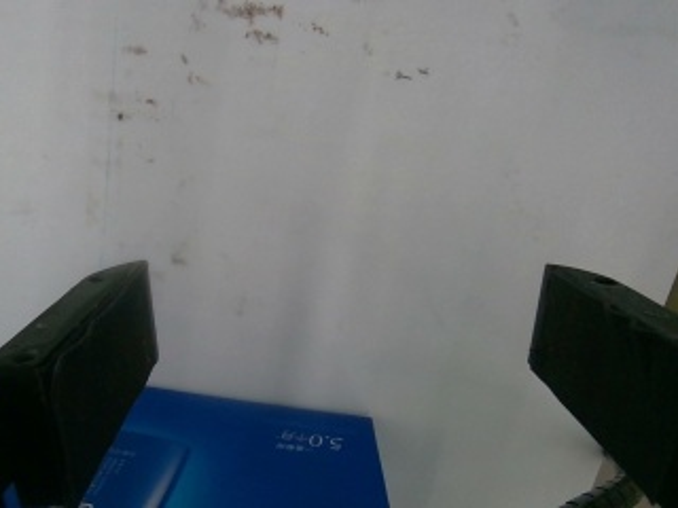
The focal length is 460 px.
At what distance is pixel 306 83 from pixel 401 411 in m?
0.182

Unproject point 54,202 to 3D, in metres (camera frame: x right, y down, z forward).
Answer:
(-0.145, -0.027, 0.221)

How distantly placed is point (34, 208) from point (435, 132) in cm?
20.5

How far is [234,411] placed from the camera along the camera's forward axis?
24.2 cm

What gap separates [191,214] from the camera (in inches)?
8.95

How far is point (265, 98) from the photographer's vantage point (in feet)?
0.710

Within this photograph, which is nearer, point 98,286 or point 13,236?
point 98,286

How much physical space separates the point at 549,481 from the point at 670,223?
15.9cm

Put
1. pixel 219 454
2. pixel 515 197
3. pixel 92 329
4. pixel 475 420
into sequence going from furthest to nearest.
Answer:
pixel 475 420 > pixel 515 197 > pixel 219 454 > pixel 92 329

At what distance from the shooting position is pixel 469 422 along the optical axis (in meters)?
0.266

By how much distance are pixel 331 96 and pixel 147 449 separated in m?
0.186

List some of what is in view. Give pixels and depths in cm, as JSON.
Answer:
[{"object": "blue box", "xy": [272, 449], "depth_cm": 21.8}]

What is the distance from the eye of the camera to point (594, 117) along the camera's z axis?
0.231 meters

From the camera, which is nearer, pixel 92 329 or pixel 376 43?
pixel 92 329

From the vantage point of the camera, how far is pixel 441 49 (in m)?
0.218

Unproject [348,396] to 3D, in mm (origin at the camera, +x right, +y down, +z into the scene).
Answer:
(5, 80, 257)

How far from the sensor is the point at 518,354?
25.8 centimetres

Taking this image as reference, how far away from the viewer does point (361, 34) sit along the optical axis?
0.213m
